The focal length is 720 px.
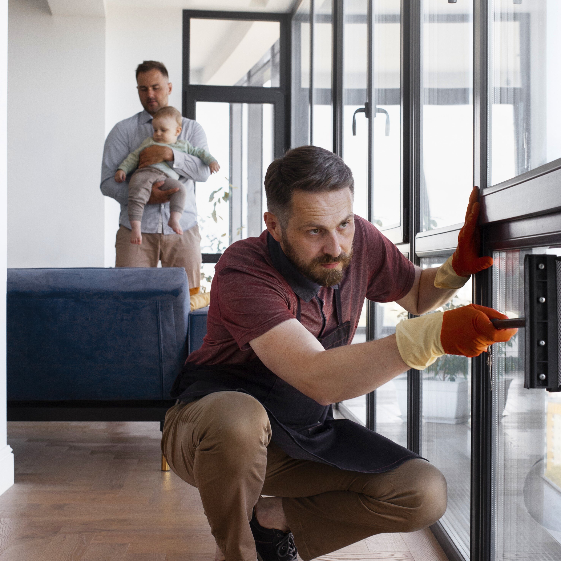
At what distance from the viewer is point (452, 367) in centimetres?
193

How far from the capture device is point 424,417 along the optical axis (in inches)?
86.2

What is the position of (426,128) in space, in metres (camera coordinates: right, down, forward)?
(0.43, -0.45, 2.16)

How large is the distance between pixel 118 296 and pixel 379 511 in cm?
145

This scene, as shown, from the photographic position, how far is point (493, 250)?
4.98 feet

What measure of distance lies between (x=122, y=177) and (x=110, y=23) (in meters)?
2.54

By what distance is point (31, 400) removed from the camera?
9.17 ft

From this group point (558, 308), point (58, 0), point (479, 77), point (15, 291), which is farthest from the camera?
point (58, 0)

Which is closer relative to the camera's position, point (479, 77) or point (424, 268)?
point (479, 77)

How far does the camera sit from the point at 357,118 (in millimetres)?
3313

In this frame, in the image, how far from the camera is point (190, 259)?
4244 mm

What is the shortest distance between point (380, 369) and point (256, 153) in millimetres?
5036

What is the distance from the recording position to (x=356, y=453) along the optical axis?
1.62 m

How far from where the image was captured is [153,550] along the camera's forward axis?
1955 millimetres

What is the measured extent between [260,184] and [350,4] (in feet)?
8.51

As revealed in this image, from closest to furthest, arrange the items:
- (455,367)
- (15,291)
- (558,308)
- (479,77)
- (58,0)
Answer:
(558,308) < (479,77) < (455,367) < (15,291) < (58,0)

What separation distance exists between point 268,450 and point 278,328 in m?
0.39

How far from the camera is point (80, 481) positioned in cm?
263

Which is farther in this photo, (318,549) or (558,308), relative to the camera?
(318,549)

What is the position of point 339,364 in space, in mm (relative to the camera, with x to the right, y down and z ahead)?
(109, 155, 1323)

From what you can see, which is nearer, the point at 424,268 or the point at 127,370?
the point at 424,268

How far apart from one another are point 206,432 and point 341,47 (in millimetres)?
2948

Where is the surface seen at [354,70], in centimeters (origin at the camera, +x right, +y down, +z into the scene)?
(37, -103, 360)
